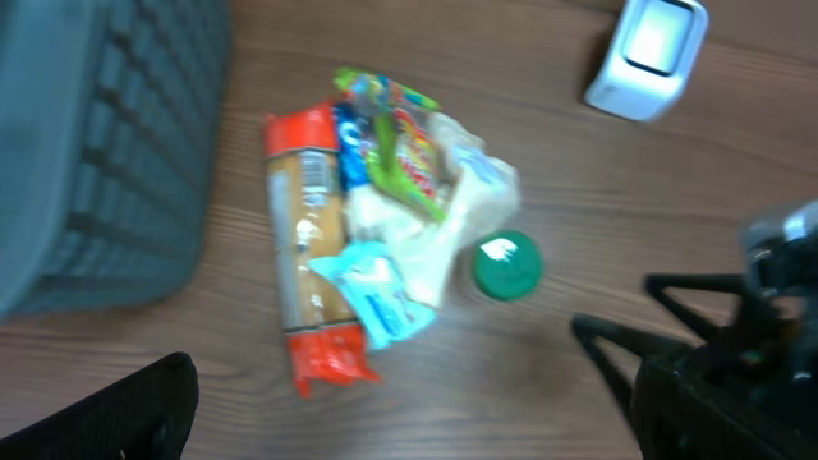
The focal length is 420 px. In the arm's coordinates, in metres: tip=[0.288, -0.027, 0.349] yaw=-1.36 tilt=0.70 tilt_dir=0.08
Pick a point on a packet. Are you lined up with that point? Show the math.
Packet: pixel (322, 326)
Where the gripper would land if lowered straight down: (369, 342)
Error right in the picture ~ -0.045 m
Error up in the picture ~ 0.016 m
Picture right, in the arm's axes = (cos(yaw), sin(yaw)) = (cos(-1.36), sin(-1.36)) = (0.209, -0.978)
Picture up, in the arm's axes = (-sin(yaw), cos(yaw)) = (0.978, 0.209)
Move = error right * picture right + error up * picture up = -0.045 * (0.209, -0.978) + 0.016 * (0.978, 0.209) = (0.006, 0.047) m
Target = tip + move = (0.288, -0.027) + (0.006, 0.047) = (0.294, 0.020) m
Distance to move = sqrt(0.006**2 + 0.047**2) = 0.047 m
Lined up (within 0.02 m)? 0.047 >= 0.02, so no
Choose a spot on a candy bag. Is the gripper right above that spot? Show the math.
Candy bag: pixel (362, 272)
Where the gripper would land if lowered straight down: (369, 342)
Error right in the picture ~ -0.010 m
Error up in the picture ~ 0.064 m
Picture right, in the arm's axes = (cos(yaw), sin(yaw)) = (cos(-1.36), sin(-1.36)) = (0.209, -0.978)
Picture up, in the arm's axes = (-sin(yaw), cos(yaw)) = (0.978, 0.209)
Move = error right * picture right + error up * picture up = -0.010 * (0.209, -0.978) + 0.064 * (0.978, 0.209) = (0.061, 0.023) m
Target = tip + move = (0.288, -0.027) + (0.061, 0.023) = (0.349, -0.004) m
Distance to move = sqrt(0.061**2 + 0.023**2) = 0.065 m
Lined up (within 0.02 m)? 0.065 >= 0.02, so no
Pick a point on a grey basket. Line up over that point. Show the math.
Grey basket: pixel (115, 63)
Where the gripper would land if lowered straight down: (369, 342)
Error right in the picture ~ -0.155 m
Error up in the picture ~ 0.158 m
Picture right, in the arm's axes = (cos(yaw), sin(yaw)) = (cos(-1.36), sin(-1.36)) = (0.209, -0.978)
Picture up, in the arm's axes = (-sin(yaw), cos(yaw)) = (0.978, 0.209)
Move = error right * picture right + error up * picture up = -0.155 * (0.209, -0.978) + 0.158 * (0.978, 0.209) = (0.122, 0.185) m
Target = tip + move = (0.288, -0.027) + (0.122, 0.185) = (0.410, 0.158) m
Distance to move = sqrt(0.122**2 + 0.185**2) = 0.222 m
Already lined up (within 0.02 m)? 0.222 >= 0.02, so no
